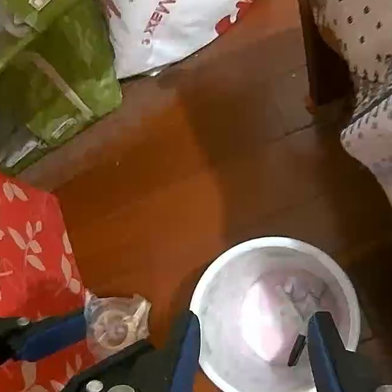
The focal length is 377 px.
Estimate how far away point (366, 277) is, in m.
0.565
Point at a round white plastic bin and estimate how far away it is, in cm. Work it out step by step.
Position in the image: (343, 292)
Opposite edges: (215, 387), (327, 254)
Size in the image = √((327 − 215)² + (387 − 254)²) = 174 px
True size ≈ 18.8 cm
Distance from the camera = focal length × true size / size in the image = 377 × 18.8 / 174 = 40.7 cm
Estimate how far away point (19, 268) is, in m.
0.492
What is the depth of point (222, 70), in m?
0.688
